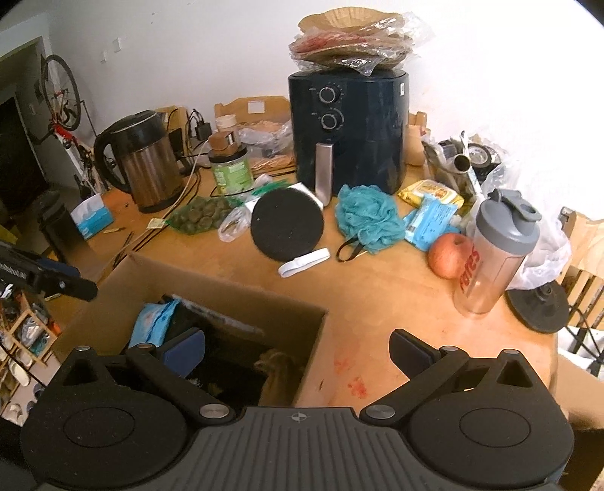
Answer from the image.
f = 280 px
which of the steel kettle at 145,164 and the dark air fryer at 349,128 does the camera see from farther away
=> The steel kettle
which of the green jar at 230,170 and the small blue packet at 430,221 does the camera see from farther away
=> The green jar
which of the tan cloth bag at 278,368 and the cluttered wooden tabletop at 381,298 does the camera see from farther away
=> The cluttered wooden tabletop
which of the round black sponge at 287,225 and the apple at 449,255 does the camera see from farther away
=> The round black sponge
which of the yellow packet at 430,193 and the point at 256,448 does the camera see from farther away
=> The yellow packet at 430,193
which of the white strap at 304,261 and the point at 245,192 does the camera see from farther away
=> The point at 245,192
